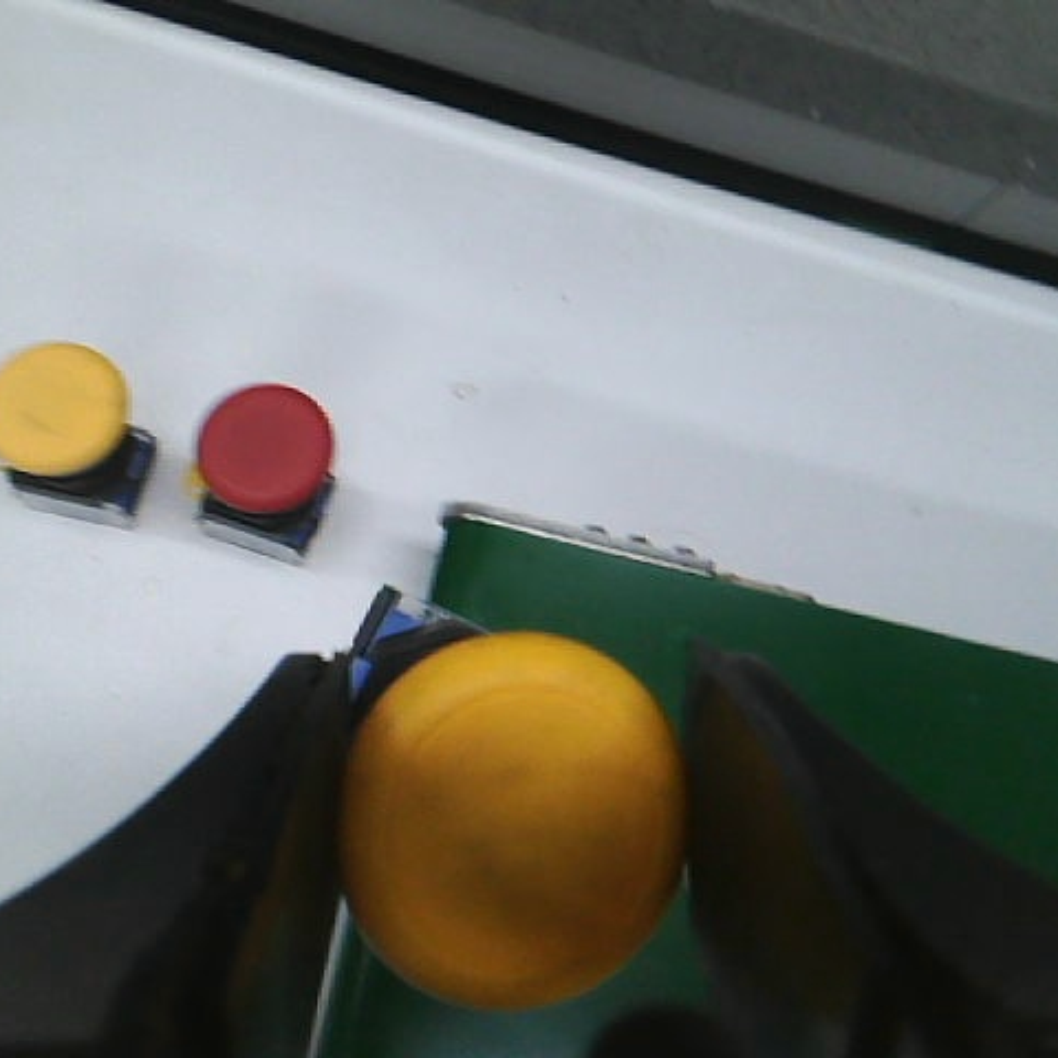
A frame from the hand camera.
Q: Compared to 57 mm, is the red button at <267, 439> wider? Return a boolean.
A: False
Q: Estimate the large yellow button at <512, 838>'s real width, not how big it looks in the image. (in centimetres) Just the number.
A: 3.5
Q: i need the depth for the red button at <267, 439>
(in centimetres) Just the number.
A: 29.7
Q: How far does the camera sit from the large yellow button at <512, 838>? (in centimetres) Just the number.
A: 10.9
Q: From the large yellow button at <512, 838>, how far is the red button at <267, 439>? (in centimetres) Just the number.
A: 20.5
